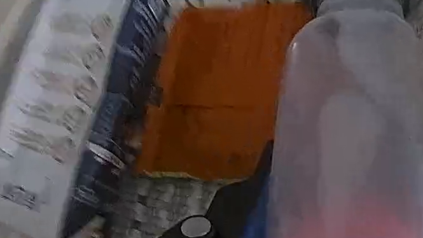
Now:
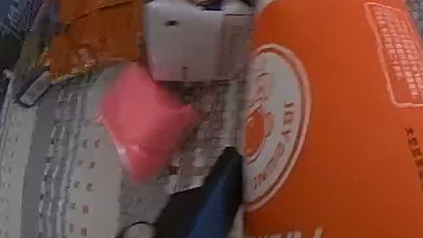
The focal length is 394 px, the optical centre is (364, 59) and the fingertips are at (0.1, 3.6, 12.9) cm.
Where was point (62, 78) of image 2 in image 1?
[159, 174]
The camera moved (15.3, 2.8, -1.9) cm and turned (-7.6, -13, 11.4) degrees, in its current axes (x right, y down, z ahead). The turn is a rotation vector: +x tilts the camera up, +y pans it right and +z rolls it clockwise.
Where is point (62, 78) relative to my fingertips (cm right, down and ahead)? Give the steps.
Same point in image 1: (159, 174)
Lens distortion: too large to triangulate
Depth by eye ≈ 19.0 cm
Right of the camera ≈ -18.7 cm
Down from the camera ≈ 1.2 cm
From the fingertips = (right, down, depth) - fingertips = (-18.7, 1.2, 19.0) - (0.1, 3.6, 12.9) = (-18.8, -2.4, 6.1) cm
Between the fingers? no
